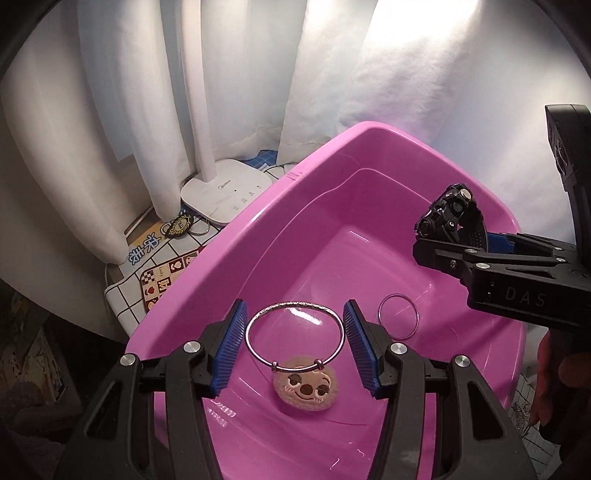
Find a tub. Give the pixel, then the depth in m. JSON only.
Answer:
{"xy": [236, 236], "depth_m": 0.136}

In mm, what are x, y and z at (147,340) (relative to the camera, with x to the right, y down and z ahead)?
(-80, 51, 96)

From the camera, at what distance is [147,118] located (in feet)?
0.67

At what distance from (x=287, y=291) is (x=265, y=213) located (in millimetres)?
175

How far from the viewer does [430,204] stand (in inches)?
10.52

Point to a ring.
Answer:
(398, 316)

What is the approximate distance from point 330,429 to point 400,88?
418 mm

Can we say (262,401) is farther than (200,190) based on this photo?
No

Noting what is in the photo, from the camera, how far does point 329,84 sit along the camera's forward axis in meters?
0.28

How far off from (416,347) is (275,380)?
0.21 meters

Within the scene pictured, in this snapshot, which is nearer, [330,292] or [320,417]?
[320,417]

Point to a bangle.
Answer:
[294, 334]

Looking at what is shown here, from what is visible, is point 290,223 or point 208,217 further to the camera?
point 208,217

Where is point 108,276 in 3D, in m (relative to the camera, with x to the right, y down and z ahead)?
(-0.336, 0.052, 0.302)

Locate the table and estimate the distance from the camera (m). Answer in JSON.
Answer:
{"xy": [122, 306], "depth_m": 0.263}

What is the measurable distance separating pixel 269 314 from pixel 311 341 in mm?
67

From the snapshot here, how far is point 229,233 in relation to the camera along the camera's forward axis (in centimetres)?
13.7

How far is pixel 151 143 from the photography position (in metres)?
0.23

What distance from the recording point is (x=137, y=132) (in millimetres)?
205

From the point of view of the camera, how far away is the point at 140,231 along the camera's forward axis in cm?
34.6

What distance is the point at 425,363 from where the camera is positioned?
0.220 ft

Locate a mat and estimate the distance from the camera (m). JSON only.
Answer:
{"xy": [163, 277], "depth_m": 0.302}

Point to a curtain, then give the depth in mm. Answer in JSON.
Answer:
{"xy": [324, 73], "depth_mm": 267}
